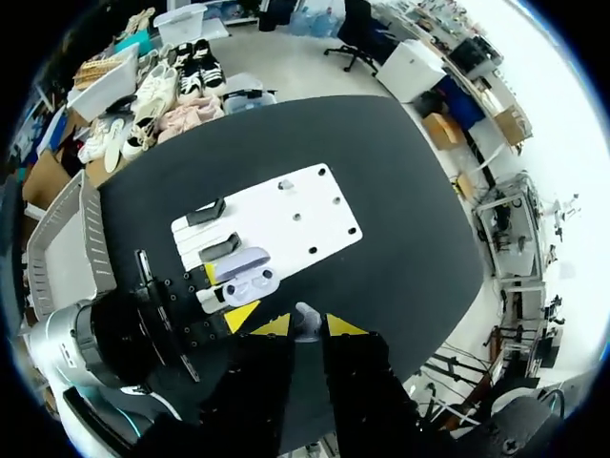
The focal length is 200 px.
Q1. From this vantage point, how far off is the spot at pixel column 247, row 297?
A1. The estimated depth of the spot at pixel column 247, row 297 from the camera is 6.1 inches.

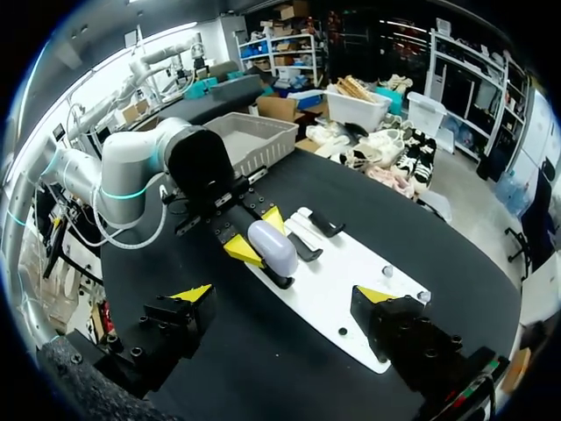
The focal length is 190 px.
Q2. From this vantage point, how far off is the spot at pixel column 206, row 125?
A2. The estimated depth of the spot at pixel column 206, row 125 from the camera is 22.4 inches.

